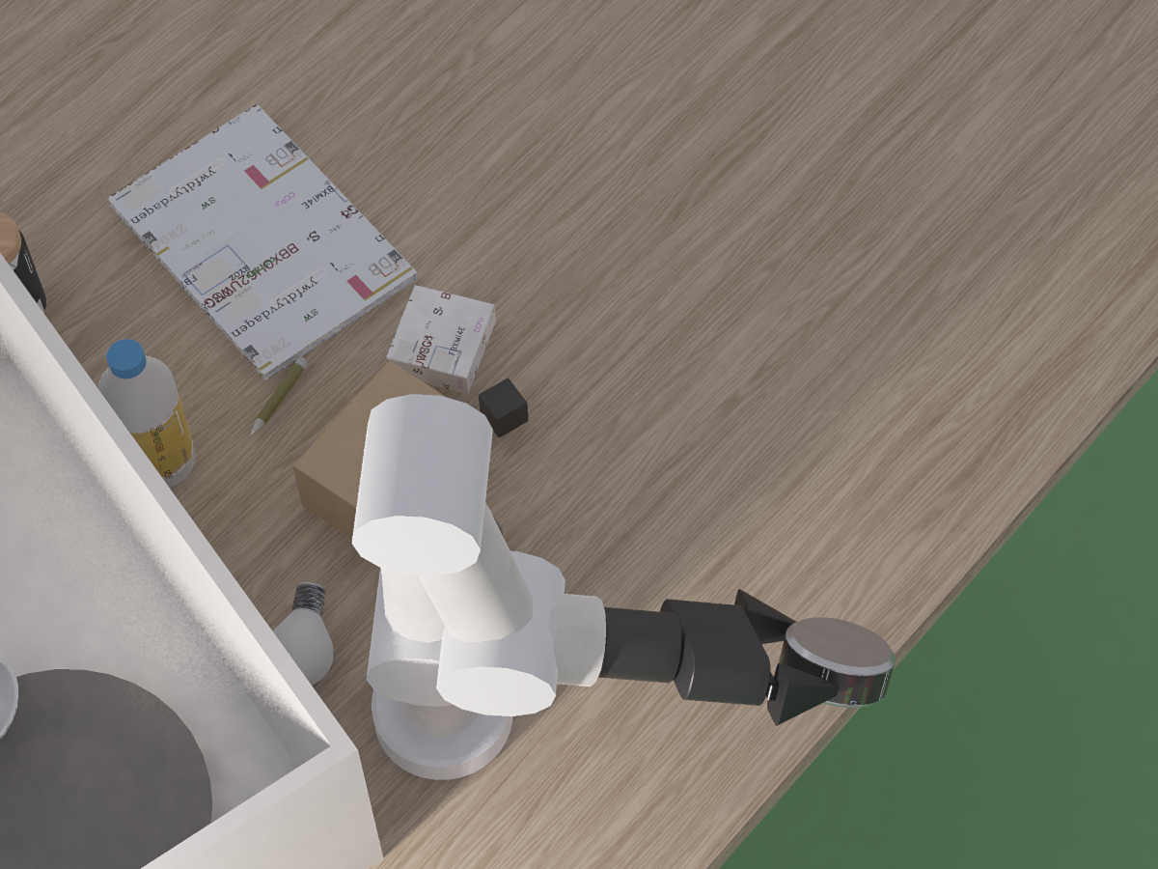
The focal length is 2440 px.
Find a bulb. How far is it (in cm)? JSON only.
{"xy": [307, 632], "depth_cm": 197.0}
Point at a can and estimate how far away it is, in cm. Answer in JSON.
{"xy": [840, 658], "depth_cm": 181.5}
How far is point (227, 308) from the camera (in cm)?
218.1
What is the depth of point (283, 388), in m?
2.138
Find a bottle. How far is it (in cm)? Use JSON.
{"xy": [149, 408], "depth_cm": 199.7}
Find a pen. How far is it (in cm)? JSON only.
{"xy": [280, 393], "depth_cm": 213.6}
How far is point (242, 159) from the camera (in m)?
2.264
